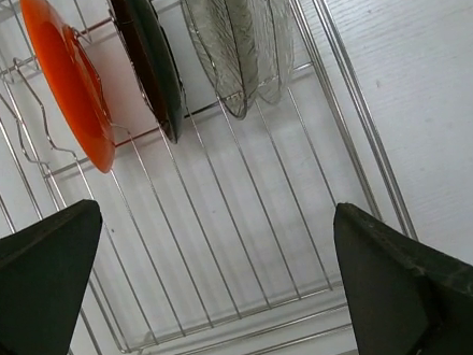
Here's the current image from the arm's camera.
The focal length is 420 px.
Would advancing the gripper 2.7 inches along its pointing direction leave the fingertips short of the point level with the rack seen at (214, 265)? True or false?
True.
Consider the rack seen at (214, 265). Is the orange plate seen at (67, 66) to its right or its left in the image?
Left.
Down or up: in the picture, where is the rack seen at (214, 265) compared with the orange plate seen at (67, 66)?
Down.
